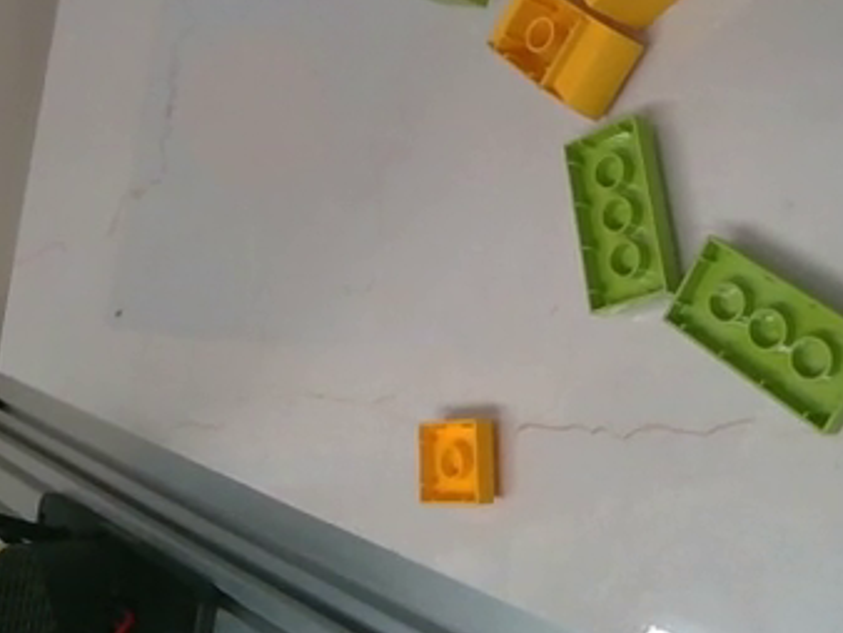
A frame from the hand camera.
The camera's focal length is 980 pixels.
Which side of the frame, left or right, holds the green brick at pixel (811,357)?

right

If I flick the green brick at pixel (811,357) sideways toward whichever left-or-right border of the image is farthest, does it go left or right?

left

